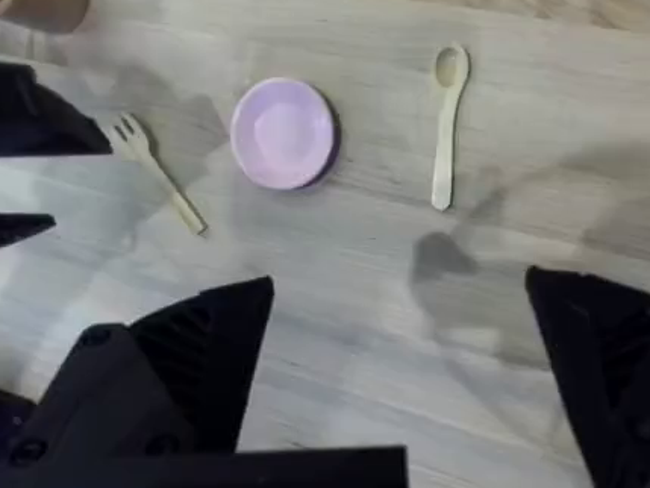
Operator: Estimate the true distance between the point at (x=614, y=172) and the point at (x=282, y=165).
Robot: 0.227 m
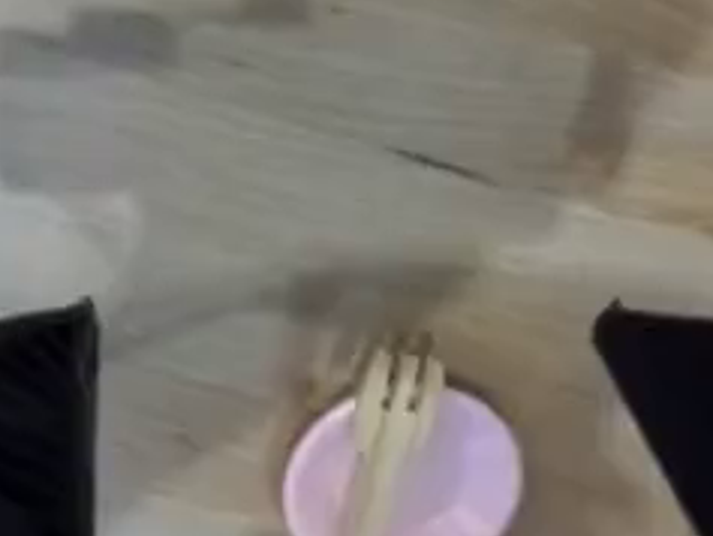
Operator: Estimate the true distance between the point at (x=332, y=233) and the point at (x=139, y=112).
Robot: 0.072 m
